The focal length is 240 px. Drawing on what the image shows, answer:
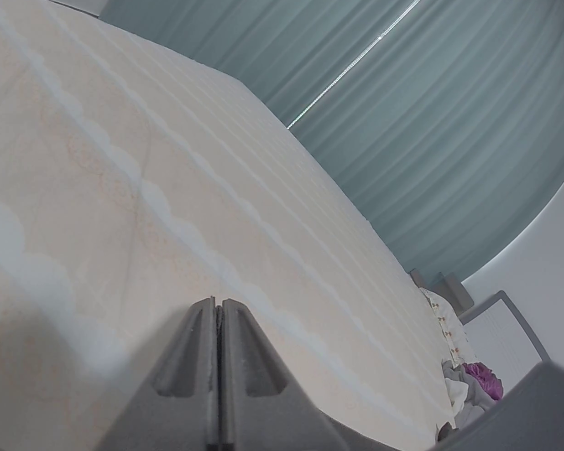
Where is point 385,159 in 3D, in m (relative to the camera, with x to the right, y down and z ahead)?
(0.624, -0.365, 1.356)

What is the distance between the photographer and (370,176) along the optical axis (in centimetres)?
140.5

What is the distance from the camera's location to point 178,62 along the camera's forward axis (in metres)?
0.377

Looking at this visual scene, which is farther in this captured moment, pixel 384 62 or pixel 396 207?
pixel 396 207

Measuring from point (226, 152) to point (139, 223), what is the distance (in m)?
0.174

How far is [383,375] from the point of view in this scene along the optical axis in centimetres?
23.5

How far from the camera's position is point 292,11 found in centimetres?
101.1

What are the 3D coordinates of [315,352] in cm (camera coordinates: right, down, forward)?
(2.6, 8.8, 16.2)

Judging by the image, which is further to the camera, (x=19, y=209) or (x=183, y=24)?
(x=183, y=24)

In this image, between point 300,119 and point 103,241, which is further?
point 300,119

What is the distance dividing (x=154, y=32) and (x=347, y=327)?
1.797 m

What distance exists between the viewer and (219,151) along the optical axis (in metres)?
0.243

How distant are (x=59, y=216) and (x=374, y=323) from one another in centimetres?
34.3

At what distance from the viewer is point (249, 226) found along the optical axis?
0.633 feet

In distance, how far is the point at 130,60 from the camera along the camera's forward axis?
20.2 cm

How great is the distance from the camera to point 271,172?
0.356 m

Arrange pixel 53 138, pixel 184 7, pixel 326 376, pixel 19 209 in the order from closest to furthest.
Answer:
pixel 19 209 < pixel 53 138 < pixel 326 376 < pixel 184 7

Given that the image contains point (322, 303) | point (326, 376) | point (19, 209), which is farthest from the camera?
point (322, 303)

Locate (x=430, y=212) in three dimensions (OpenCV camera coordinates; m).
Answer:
(0.976, -0.054, 1.489)

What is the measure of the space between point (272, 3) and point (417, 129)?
1.101 meters

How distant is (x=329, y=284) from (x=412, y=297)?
0.771 meters

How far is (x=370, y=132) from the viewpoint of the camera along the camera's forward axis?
129.2 cm

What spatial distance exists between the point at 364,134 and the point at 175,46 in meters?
1.284
